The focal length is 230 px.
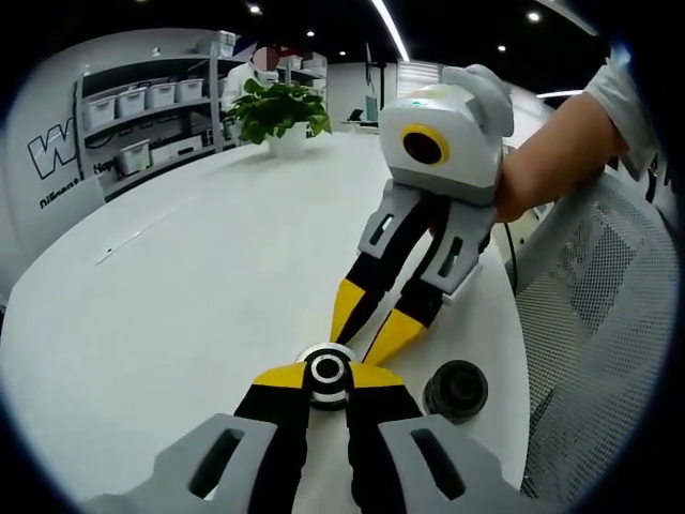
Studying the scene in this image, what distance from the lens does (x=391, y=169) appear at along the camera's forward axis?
14.4cm

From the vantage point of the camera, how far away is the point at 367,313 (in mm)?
153

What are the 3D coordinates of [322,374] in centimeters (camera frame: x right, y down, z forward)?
(-0.8, 6.4, 11.7)

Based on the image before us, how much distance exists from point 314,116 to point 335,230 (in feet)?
1.821

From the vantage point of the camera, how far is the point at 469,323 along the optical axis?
0.169 meters

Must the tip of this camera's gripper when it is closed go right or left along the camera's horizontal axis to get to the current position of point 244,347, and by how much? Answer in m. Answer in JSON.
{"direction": "left", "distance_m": 0.073}

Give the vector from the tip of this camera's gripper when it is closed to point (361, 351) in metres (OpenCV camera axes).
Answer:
(0.014, 0.007, 0.037)

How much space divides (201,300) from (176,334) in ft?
0.145

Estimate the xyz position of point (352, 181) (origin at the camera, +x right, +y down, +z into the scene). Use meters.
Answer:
(0.034, -0.172, 0.475)

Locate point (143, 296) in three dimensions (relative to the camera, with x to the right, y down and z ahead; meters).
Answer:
(-0.215, 0.040, 0.182)

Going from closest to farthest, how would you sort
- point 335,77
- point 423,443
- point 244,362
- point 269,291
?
point 423,443 < point 244,362 < point 269,291 < point 335,77

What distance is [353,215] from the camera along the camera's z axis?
33.0cm

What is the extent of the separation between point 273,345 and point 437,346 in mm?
124

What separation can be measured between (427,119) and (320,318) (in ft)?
0.516

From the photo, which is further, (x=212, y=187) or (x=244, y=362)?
(x=212, y=187)

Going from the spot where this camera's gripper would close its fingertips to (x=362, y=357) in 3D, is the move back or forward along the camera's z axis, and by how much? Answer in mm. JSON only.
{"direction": "forward", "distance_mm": 33}

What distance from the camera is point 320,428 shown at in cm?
10.6

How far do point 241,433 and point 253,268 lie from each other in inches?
7.61

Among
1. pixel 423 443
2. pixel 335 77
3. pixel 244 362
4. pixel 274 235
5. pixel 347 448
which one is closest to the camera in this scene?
pixel 423 443

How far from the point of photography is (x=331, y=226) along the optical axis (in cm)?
30.2

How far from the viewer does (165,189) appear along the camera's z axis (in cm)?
52.5

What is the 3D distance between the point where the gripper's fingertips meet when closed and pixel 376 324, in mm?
64

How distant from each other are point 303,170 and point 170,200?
1.147 ft

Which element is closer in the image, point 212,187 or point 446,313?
point 446,313

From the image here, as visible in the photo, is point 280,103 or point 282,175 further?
point 280,103

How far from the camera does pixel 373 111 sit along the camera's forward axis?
1.718 meters

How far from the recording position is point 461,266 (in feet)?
0.385
